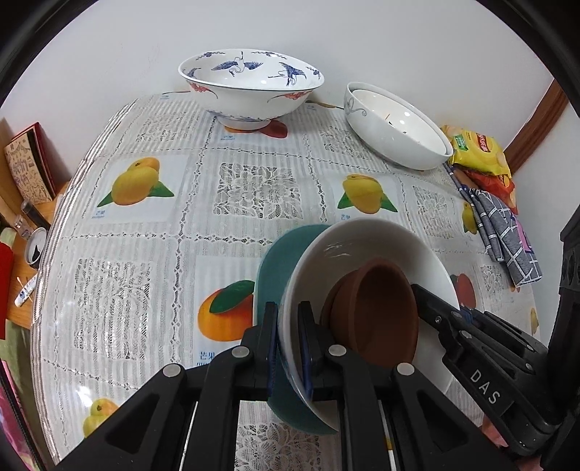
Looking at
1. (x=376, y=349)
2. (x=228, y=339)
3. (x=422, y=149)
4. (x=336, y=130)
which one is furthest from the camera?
(x=336, y=130)

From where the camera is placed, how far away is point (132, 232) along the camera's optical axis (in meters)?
0.160

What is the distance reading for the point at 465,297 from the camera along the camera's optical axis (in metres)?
0.214

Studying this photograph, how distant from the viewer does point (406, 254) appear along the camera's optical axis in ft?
0.436

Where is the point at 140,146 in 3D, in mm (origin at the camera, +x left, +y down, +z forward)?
(174, -126, 203)

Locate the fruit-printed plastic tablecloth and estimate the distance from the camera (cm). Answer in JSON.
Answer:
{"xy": [152, 232], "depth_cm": 16.5}

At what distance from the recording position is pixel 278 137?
25.5cm

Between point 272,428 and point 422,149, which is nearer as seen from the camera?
point 272,428

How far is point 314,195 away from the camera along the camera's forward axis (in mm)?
215

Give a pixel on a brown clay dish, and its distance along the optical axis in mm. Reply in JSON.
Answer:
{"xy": [377, 311], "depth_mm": 128}

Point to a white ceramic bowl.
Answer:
(366, 253)

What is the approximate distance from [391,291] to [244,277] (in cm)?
10.6

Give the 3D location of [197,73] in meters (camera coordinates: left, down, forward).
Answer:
(0.118, -0.236, 0.204)

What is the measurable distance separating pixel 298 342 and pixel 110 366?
0.483 feet

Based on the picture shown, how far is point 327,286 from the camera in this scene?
0.405ft

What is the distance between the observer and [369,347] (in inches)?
4.68

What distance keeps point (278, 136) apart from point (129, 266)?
22.5 centimetres

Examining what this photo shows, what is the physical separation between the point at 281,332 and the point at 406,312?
0.281 ft

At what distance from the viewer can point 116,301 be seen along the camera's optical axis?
0.134 metres

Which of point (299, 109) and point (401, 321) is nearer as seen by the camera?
point (401, 321)

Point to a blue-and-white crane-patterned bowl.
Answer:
(250,86)
